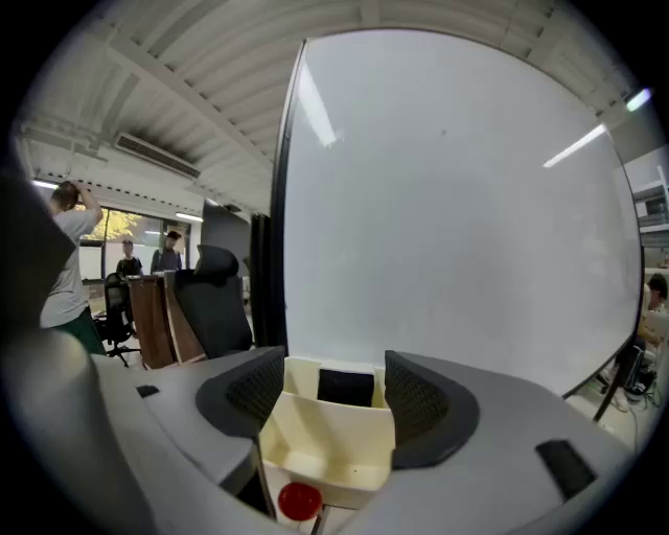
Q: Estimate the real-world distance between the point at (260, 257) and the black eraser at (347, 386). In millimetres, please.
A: 158 millimeters
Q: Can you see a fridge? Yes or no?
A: no
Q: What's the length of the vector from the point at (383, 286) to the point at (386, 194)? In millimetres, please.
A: 92 millimeters
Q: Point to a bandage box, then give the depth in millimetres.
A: not visible
